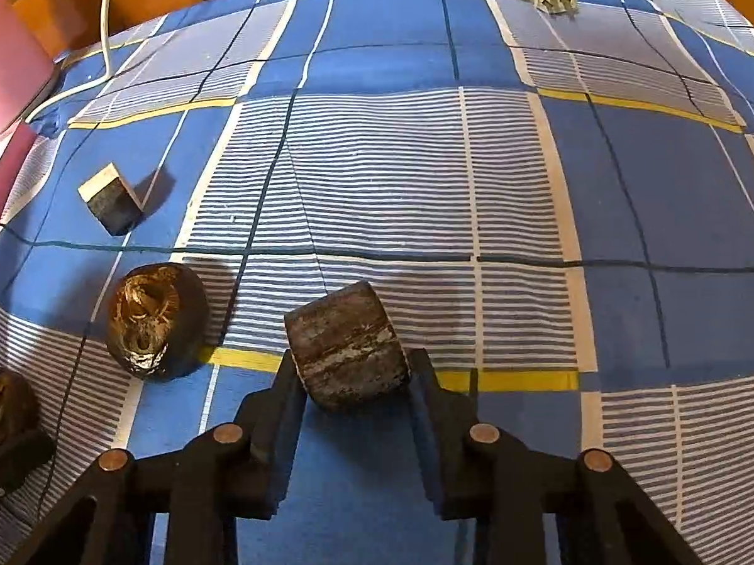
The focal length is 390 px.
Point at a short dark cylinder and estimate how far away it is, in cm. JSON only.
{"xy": [348, 353], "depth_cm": 10.0}
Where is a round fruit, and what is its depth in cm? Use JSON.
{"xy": [156, 322], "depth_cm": 12.4}
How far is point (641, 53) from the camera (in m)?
0.20
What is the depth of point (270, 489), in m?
0.07
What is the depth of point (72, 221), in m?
0.19
